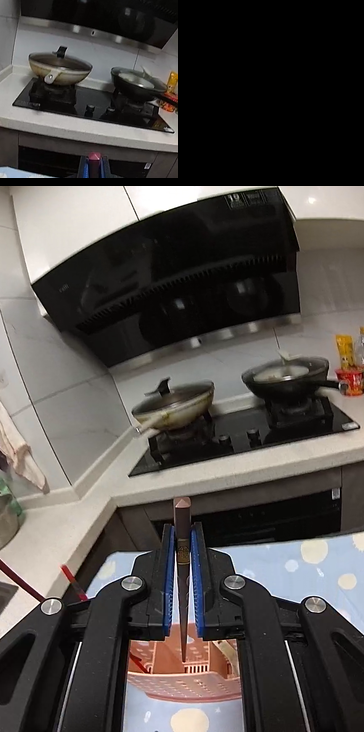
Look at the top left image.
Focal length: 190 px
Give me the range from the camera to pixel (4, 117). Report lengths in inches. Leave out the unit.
25.2
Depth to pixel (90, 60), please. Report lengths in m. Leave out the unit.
1.211
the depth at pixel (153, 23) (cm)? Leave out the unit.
100.7
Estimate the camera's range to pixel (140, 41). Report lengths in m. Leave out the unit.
1.114
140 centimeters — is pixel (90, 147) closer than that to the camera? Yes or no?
Yes.
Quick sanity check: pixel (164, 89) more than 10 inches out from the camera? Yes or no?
Yes.
